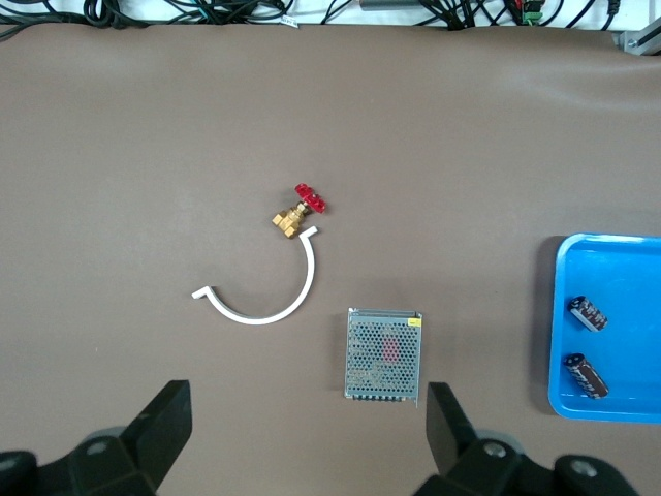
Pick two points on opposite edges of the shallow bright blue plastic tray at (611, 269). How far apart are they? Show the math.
Physical size: about 26.1 cm
Edge pixels: (604, 419), (612, 235)
Apparent size = sqrt((612 - 604)^2 + (419 - 235)^2) = 184 px
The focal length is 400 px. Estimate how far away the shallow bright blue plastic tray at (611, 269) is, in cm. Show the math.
Depth = focal length * physical size / apparent size = 400 * 26.1 / 184 = 56.7 cm
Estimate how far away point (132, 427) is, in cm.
11.7
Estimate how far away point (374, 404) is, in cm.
58.5
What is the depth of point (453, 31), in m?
0.590
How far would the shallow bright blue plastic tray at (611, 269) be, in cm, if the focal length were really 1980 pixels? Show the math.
Depth = focal length * physical size / apparent size = 1980 * 26.1 / 184 = 280.9 cm
